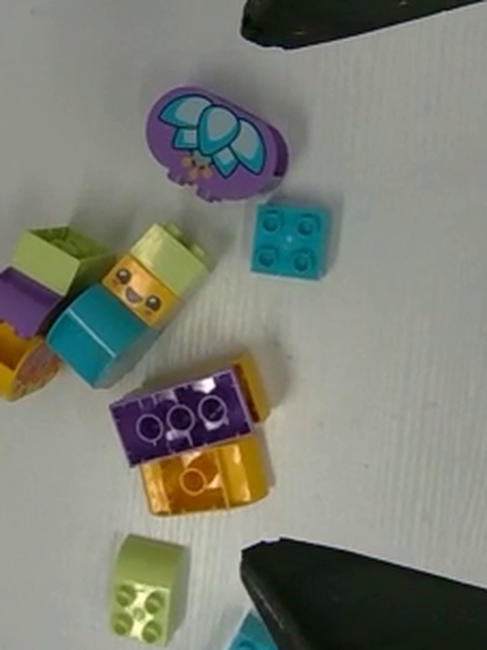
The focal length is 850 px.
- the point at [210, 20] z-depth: 39.5 centimetres
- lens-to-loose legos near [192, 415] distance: 38.4 centimetres
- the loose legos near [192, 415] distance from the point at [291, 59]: 17.0 centimetres
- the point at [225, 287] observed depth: 41.3 centimetres
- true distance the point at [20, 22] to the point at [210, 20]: 10.1 centimetres
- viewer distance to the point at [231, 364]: 39.1 centimetres
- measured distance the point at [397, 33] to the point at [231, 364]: 16.5 centimetres
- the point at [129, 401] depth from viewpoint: 39.1 centimetres
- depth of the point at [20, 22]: 41.6 centimetres
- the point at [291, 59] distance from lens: 39.0 centimetres
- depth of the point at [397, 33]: 37.8 centimetres
